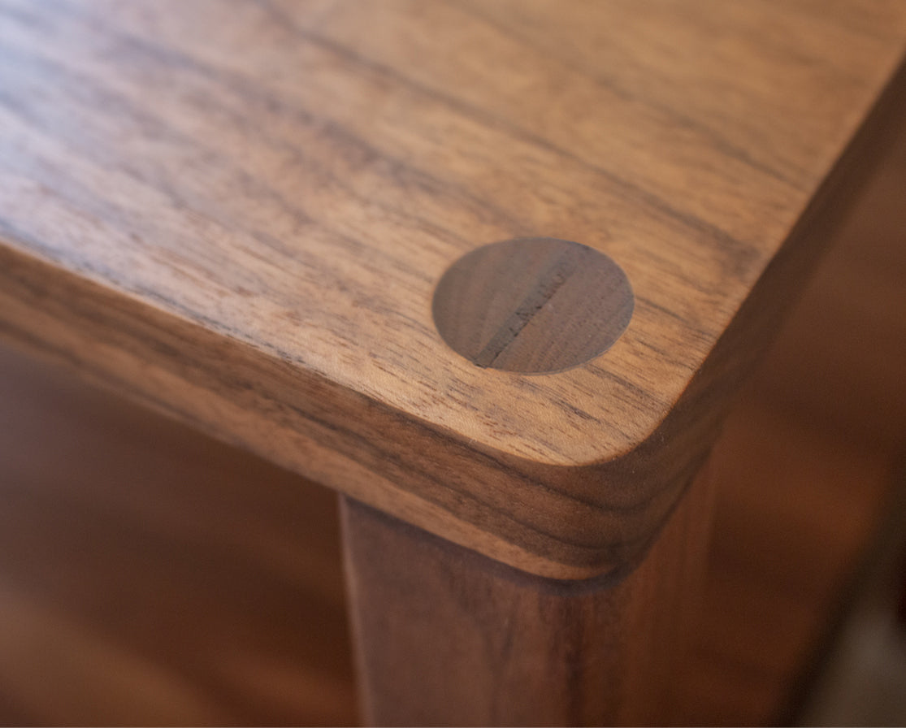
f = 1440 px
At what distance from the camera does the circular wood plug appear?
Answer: 17.9 centimetres
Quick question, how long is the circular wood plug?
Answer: 2.5 centimetres
